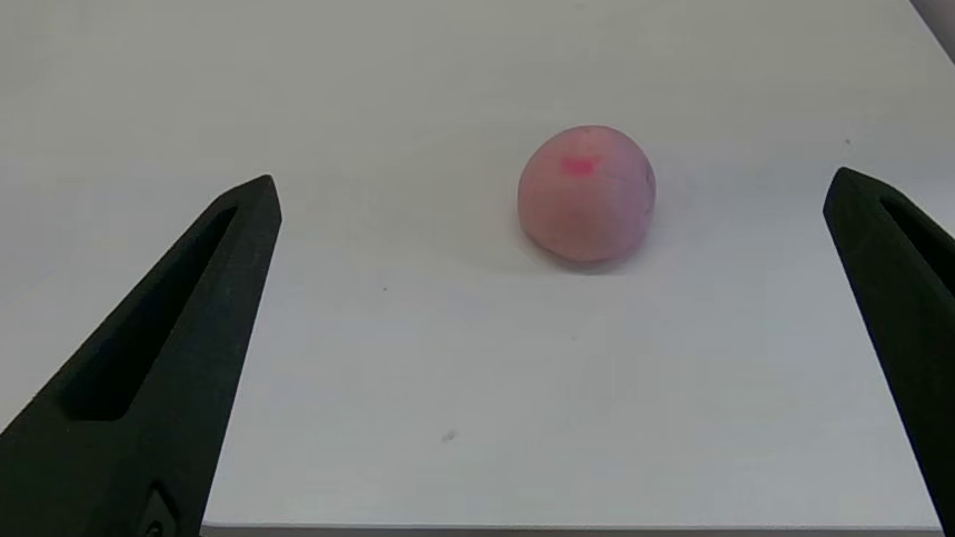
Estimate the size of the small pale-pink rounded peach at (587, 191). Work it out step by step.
Actual size ≈ 5.7 cm
Edges: (587, 126), (587, 264)
Apparent size = 264 − 126 = 138 px
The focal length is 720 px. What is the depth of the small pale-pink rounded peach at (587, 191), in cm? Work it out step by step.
Depth = focal length × actual size ÷ apparent size = 720 × 5.7 ÷ 138 = 29.7 cm
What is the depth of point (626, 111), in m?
0.371
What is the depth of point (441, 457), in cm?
24.5
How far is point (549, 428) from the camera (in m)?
0.252
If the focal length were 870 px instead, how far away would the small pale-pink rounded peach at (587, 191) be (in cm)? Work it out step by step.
Depth = focal length × actual size ÷ apparent size = 870 × 5.7 ÷ 138 = 35.9 cm
